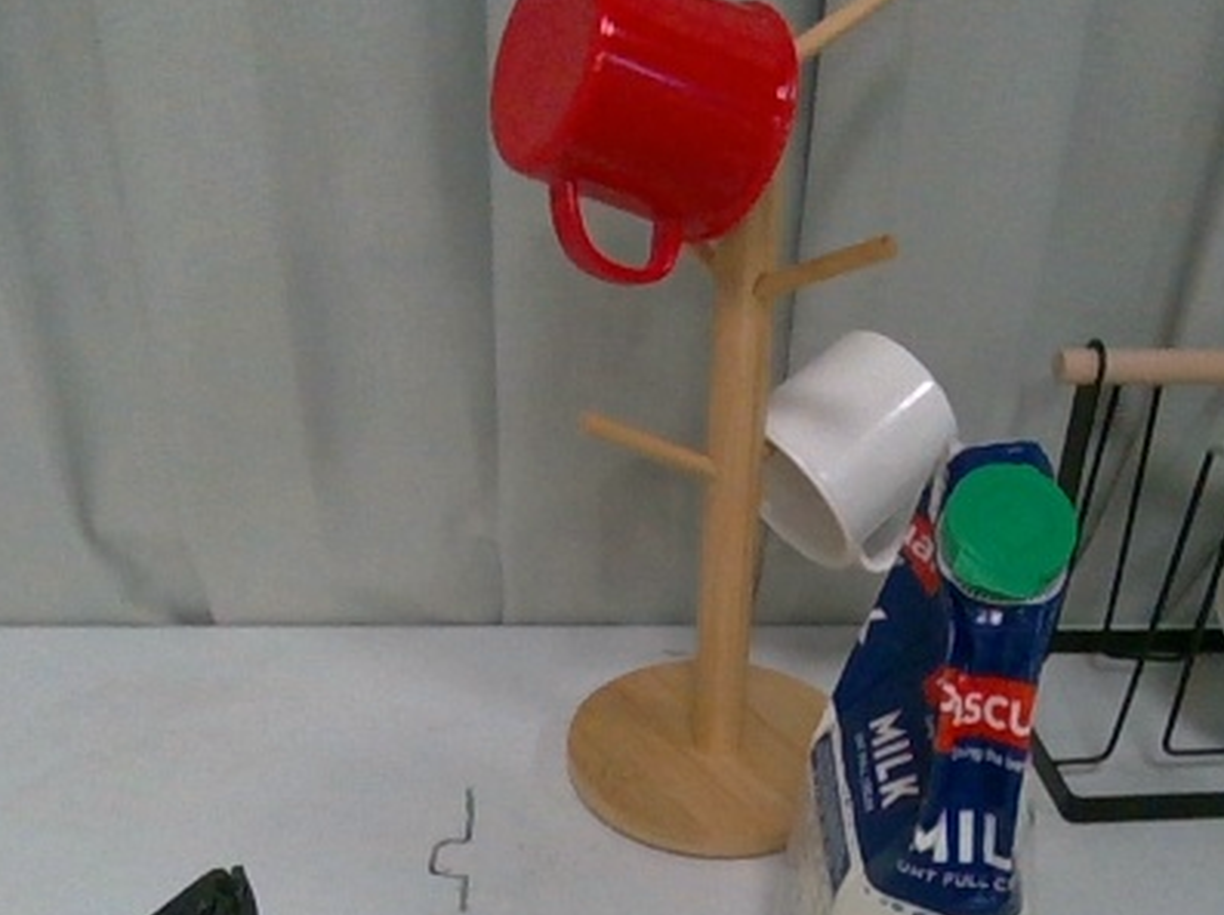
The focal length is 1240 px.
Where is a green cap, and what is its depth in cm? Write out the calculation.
Position in the image: (1006, 519)
Edge pixels: (941, 531), (1074, 531)
Size in the image = 1074 − 941 = 133 px
Real size ≈ 2.9 cm
Depth = focal length × real size ÷ size in the image = 1240 × 2.9 ÷ 133 = 27.0 cm
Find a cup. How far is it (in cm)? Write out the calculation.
Position in the image: (642, 93)
Edge pixels: (495, 77), (772, 171)
Size in the image = √((772 − 495)² + (171 − 77)²) = 293 px
Real size ≈ 8.7 cm
Depth = focal length × real size ÷ size in the image = 1240 × 8.7 ÷ 293 = 36.8 cm
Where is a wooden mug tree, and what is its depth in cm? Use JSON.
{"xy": [692, 750], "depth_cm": 51.7}
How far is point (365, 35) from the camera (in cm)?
44.5
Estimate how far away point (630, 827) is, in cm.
48.1
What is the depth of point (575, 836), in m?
0.491
